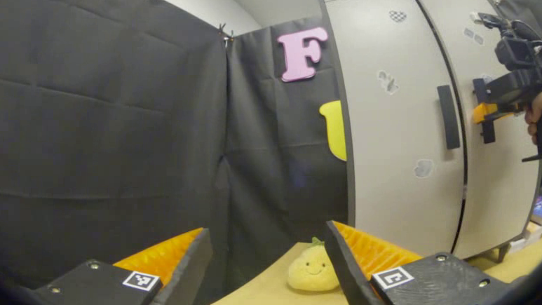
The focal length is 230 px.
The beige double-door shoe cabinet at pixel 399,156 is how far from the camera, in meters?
That's 0.436 m.
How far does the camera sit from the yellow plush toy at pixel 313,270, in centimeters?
Estimated at 60.1 cm.
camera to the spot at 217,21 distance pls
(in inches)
I'd estimate 62.1 in.
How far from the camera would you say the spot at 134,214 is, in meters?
0.701 m or so.
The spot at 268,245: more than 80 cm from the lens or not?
yes
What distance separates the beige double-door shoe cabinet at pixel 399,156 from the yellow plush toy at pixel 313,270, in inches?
~18.0 in
